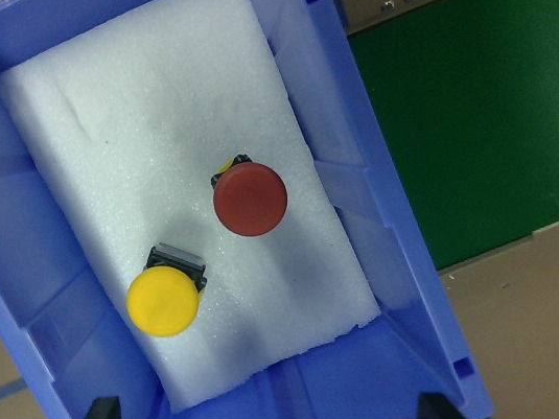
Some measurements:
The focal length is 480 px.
Prompt: Hey, the gripper's getting a bit close to the yellow button seen at (163, 298) — which way should it scoot sideways to back off?
Response: right

Prompt: Is advancing the gripper 20 cm too little to take its fingertips up to the yellow button seen at (163, 298)?
Response: no

Prompt: In this photo, would you say the red button seen at (251, 194) is down or up from the yellow button seen at (163, 298)?
Response: up

Prompt: In the camera view, which way is the yellow button seen at (163, 298) from the red button seen at (251, 194): left or right?
Response: left

